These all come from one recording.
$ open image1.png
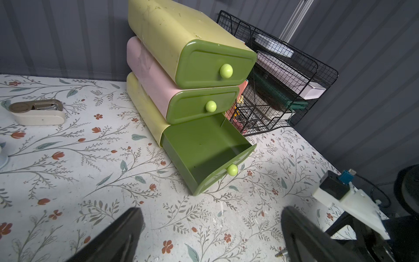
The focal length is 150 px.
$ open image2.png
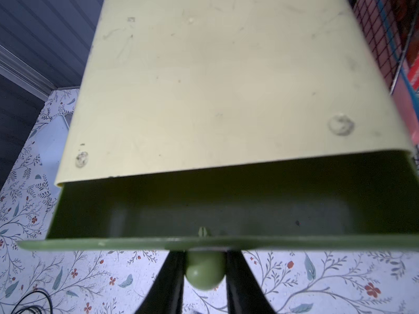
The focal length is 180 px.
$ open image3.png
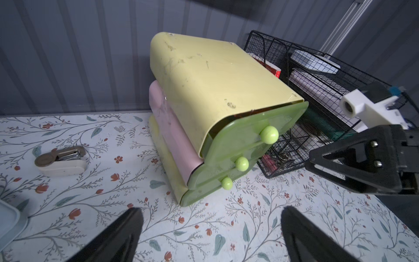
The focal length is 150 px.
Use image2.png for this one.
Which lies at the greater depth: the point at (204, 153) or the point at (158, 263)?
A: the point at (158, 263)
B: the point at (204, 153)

A: the point at (158, 263)

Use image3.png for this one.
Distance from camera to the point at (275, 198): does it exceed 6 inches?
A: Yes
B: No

A: Yes

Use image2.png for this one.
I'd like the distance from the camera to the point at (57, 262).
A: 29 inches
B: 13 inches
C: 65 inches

B: 13 inches

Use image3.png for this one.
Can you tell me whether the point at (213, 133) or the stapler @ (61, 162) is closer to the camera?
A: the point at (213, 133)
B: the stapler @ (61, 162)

A: the point at (213, 133)

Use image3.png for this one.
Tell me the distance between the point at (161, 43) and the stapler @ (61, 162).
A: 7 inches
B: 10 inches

B: 10 inches

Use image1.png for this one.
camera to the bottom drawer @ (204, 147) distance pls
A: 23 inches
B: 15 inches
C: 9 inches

B: 15 inches

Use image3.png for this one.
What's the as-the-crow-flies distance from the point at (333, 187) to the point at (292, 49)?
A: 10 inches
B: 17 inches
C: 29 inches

B: 17 inches

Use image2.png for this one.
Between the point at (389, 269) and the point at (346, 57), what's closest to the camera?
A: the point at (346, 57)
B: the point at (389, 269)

A: the point at (346, 57)

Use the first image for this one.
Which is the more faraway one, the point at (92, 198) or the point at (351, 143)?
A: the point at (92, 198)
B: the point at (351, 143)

B: the point at (351, 143)

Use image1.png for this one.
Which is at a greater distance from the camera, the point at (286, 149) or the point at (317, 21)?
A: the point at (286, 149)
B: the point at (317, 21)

B: the point at (317, 21)

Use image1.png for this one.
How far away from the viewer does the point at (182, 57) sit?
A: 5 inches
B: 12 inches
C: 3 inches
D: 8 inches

D: 8 inches

